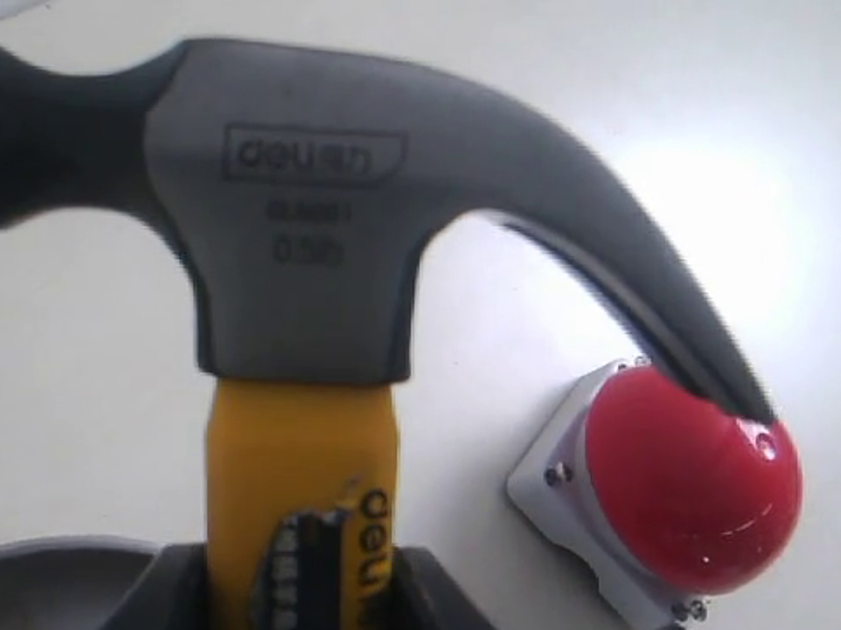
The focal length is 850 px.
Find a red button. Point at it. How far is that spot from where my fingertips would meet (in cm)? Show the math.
Where the fingertips would meet: at (306, 607), depth ~ 12.0 cm
Red button: at (699, 486), depth ~ 31.2 cm
Forward = object depth - fingertip depth = 31.2 - 12.0 = 19.2 cm
Right of the fingertips ~ 14.4 cm
Down from the fingertips ~ 0.7 cm
Total distance = sqrt(forward**2 + right**2 + down**2) = sqrt(19.2**2 + 14.4**2 + 0.7**2) = 24.0 cm
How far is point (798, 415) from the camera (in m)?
0.444
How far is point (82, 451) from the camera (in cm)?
28.8
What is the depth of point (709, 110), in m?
0.502
